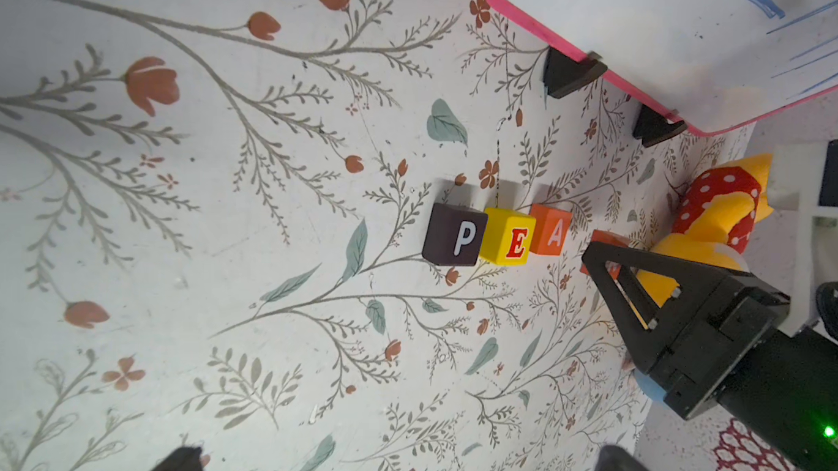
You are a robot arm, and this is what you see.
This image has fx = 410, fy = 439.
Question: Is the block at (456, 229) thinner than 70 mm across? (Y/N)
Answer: Y

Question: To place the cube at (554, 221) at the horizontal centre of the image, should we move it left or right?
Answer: left

